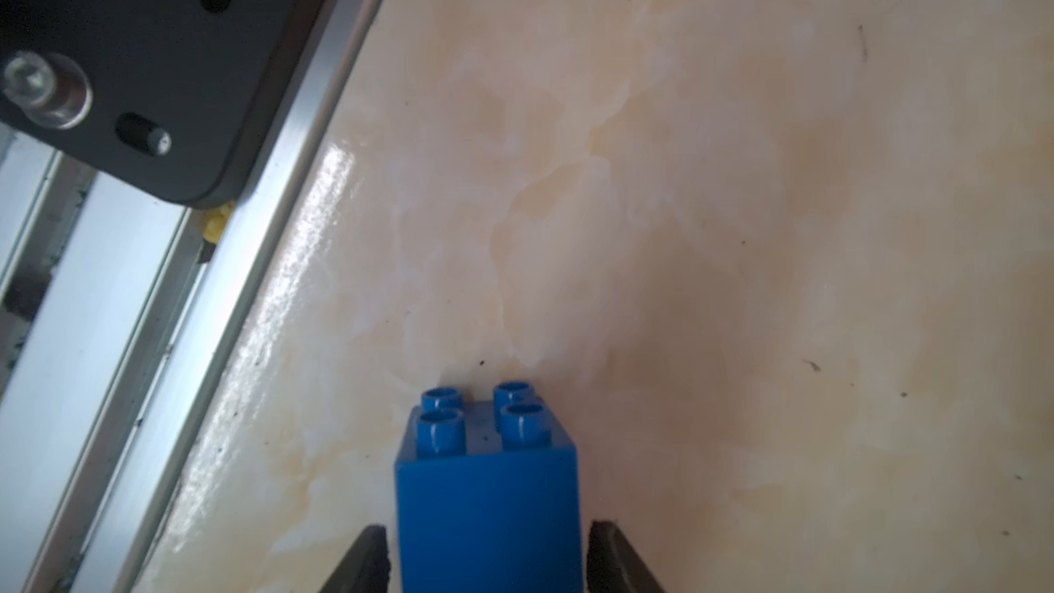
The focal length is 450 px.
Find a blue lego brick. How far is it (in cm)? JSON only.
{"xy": [487, 487], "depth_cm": 7.7}
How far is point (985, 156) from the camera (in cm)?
11.7
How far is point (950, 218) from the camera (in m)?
0.117
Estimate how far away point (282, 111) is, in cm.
10.4
